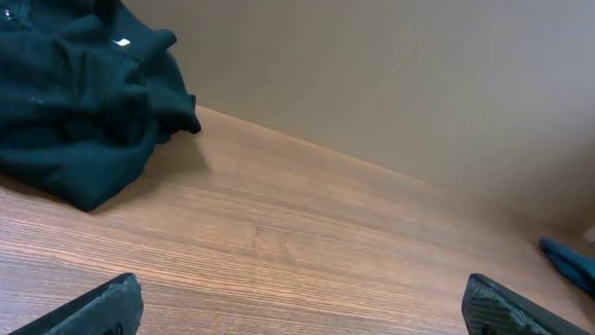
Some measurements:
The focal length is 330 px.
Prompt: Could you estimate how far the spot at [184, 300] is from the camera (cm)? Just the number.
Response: 27.4

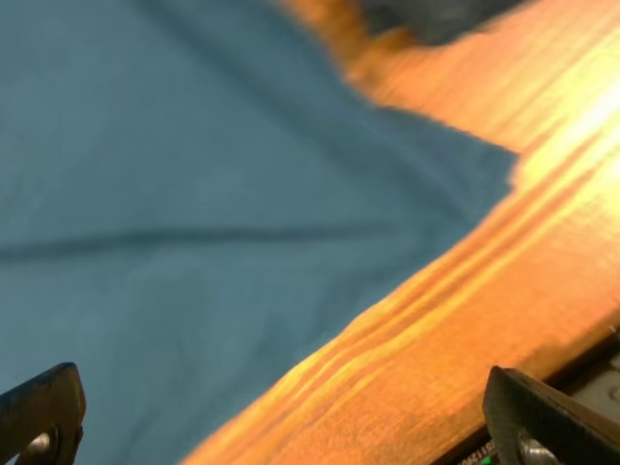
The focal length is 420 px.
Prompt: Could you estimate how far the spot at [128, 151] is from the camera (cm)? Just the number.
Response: 25.8

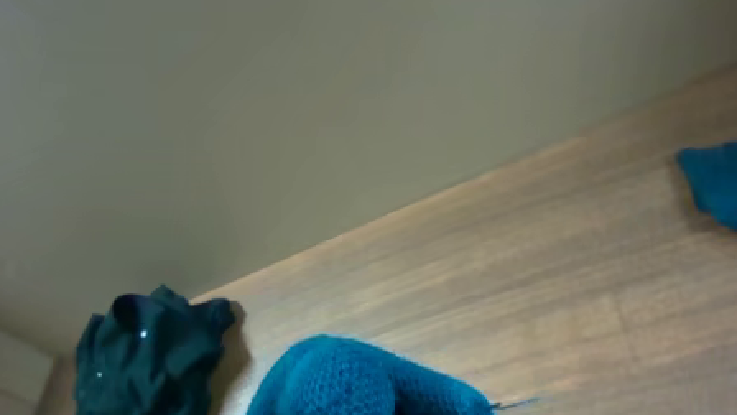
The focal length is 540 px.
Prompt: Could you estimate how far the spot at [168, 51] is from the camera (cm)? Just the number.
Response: 66.6

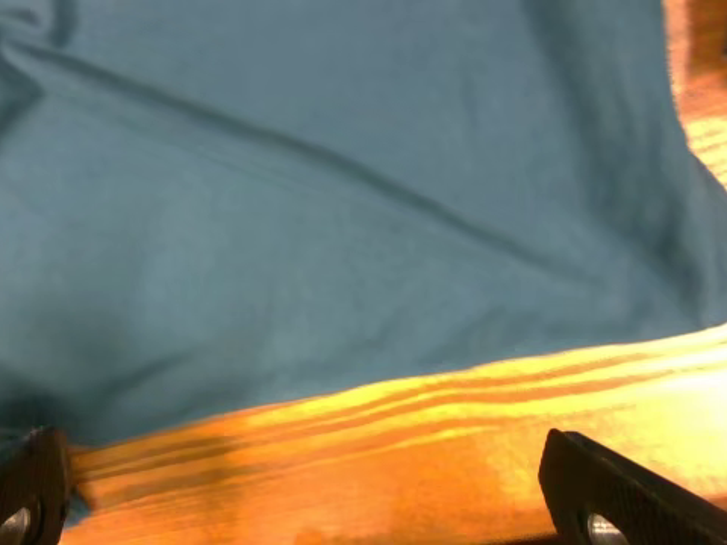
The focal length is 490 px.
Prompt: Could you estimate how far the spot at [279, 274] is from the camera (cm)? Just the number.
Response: 27.3

